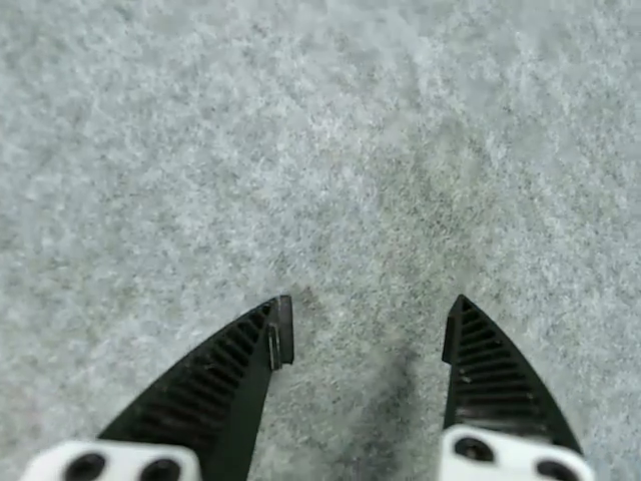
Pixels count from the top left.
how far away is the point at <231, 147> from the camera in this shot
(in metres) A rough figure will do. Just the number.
0.13
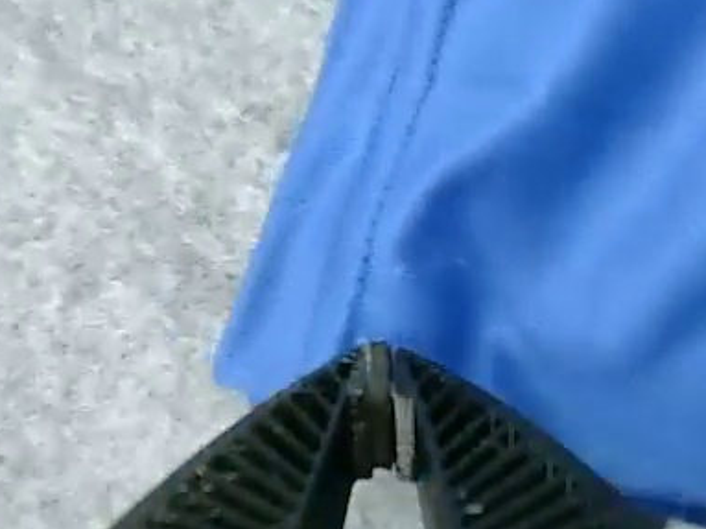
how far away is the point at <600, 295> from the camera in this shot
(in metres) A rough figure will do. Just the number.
0.12
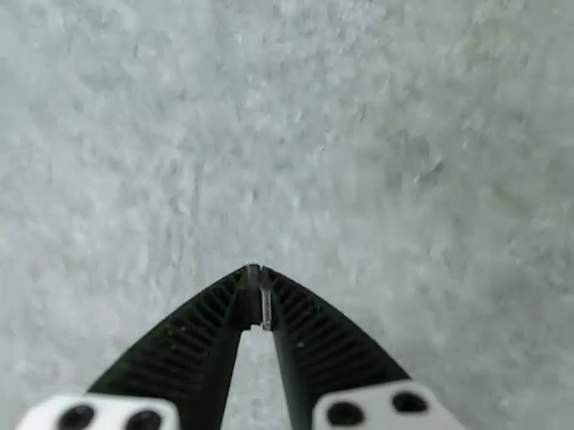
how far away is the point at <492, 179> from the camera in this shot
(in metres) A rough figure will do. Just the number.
0.22
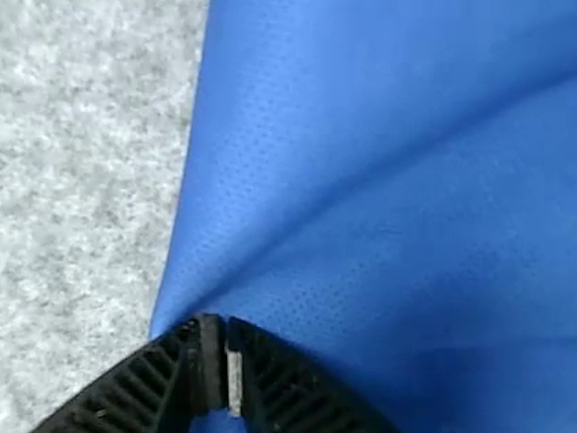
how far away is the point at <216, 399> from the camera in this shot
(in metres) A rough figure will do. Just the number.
0.11
